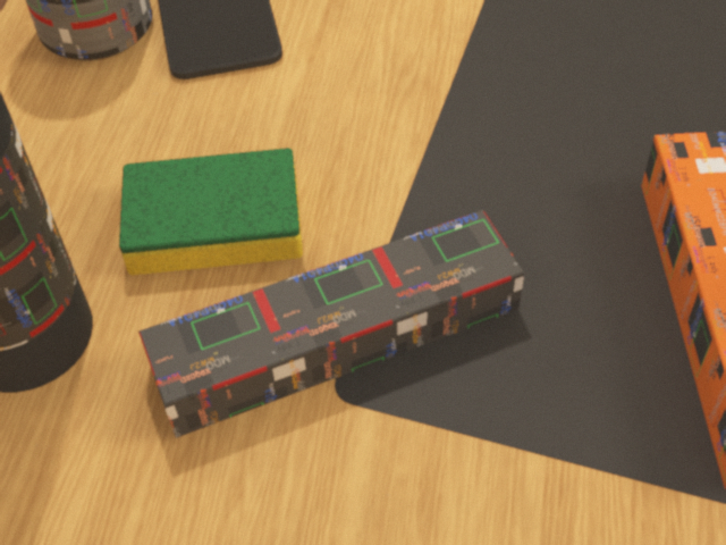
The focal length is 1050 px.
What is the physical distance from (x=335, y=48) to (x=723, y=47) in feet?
0.851

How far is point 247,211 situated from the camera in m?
0.592

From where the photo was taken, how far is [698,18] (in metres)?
0.719

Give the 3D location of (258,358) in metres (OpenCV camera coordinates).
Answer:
(-0.052, 0.043, 0.522)

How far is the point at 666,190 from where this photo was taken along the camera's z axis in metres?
0.577

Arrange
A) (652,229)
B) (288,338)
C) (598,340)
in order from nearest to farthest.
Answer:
(288,338)
(598,340)
(652,229)

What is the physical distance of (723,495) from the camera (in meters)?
0.507

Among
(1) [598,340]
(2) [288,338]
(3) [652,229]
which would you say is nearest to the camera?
(2) [288,338]

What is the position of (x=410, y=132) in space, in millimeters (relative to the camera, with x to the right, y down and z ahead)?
(30, -88, 663)

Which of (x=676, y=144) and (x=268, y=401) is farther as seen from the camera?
(x=676, y=144)

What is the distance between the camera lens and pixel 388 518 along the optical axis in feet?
1.659

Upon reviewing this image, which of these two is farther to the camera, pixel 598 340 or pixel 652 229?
pixel 652 229

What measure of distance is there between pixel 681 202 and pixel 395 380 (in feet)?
0.591

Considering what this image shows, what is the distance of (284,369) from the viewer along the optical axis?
52.7cm

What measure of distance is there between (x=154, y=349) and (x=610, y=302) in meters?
0.247

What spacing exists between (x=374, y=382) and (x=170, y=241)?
0.138 meters

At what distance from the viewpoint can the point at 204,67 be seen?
0.694 meters

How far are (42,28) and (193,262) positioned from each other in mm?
220

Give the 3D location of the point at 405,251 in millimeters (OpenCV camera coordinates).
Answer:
(23, -11, 560)

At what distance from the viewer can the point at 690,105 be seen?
2.193 ft

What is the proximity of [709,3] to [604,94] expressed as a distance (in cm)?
12.2

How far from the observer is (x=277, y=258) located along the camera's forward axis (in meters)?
0.600

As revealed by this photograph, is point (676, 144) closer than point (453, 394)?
No
